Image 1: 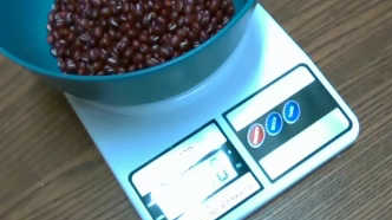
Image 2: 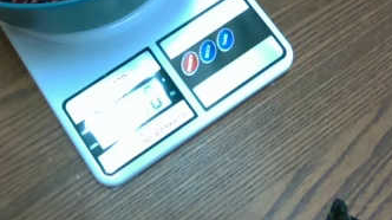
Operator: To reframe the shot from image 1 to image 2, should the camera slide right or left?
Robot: right
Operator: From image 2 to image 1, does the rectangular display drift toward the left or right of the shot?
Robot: right
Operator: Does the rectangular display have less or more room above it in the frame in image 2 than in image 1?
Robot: less
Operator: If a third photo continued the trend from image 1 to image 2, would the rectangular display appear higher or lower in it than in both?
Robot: higher
